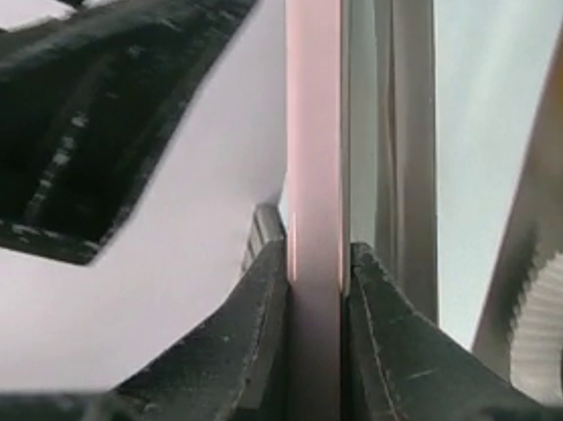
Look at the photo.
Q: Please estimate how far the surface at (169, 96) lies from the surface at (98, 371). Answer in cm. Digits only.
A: 69.2
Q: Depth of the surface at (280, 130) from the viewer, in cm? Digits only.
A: 72.3
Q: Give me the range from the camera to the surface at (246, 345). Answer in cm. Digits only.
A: 9.7
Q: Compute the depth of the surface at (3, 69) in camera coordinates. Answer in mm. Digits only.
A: 180
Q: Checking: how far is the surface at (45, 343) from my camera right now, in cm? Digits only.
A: 81.3
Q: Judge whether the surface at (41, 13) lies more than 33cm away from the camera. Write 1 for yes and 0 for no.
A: 1
